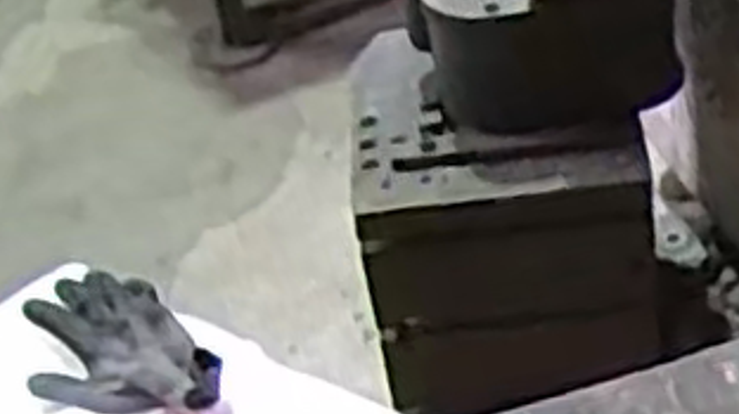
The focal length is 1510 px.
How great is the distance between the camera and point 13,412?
1.18 metres

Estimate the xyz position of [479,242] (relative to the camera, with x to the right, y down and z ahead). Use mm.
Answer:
(104, 33, 1416)

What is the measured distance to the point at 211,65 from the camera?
2354mm

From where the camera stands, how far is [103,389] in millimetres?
1165

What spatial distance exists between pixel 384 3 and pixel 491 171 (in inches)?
39.82

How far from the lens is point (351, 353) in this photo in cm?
178.1

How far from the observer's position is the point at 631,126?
1.42m

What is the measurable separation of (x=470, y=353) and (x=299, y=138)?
86.0 centimetres

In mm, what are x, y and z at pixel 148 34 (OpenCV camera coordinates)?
(-350, -274, 2431)

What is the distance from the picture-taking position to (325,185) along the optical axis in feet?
6.69

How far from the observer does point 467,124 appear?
1.46m

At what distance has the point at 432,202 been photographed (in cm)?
140.1

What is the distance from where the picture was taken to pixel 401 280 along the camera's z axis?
1.44 m

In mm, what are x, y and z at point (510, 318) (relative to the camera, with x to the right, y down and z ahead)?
(138, 109, 1467)

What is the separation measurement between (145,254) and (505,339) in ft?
1.91
